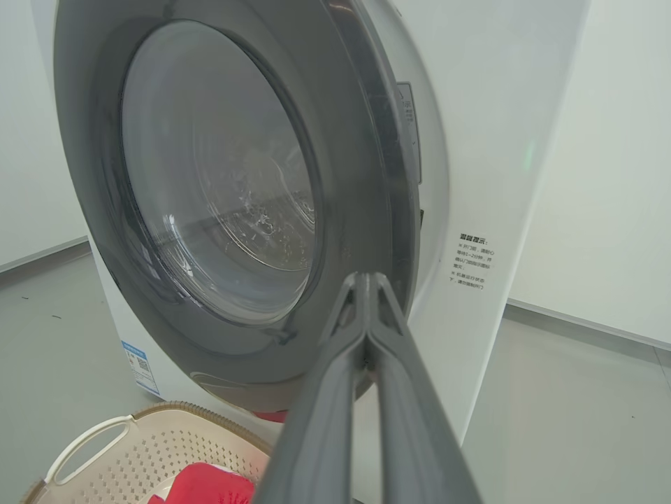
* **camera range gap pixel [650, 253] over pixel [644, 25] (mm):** 147
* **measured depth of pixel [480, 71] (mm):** 207
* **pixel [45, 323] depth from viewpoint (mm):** 798
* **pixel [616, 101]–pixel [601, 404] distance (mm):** 574
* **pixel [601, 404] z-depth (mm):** 649
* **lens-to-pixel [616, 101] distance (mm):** 566
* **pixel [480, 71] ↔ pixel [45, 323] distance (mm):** 1003
